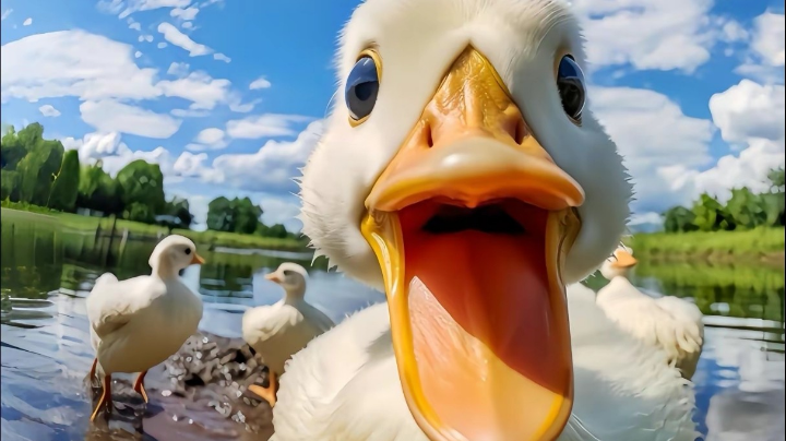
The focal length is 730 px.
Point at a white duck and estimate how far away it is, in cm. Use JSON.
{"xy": [143, 316], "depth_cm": 137.0}
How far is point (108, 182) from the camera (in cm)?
136.6
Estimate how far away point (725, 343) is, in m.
1.546
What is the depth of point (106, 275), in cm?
139.0
